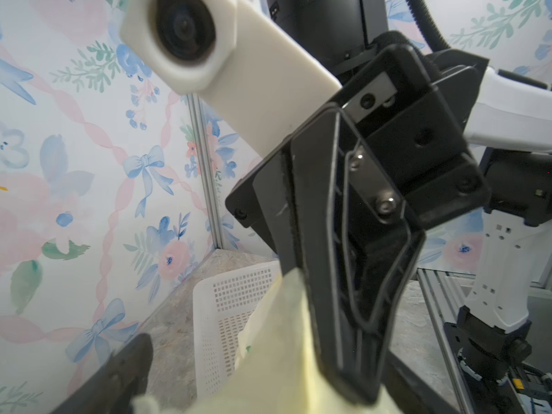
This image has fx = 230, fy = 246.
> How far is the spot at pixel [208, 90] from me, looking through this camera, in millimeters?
That's 97 mm.
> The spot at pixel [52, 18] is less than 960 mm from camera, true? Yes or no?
Yes
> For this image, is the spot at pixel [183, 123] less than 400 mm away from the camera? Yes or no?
No
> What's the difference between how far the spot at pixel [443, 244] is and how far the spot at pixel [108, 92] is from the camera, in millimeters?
Around 205 mm deeper.
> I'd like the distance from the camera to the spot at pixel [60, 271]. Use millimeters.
It's roughly 425 mm from the lens.
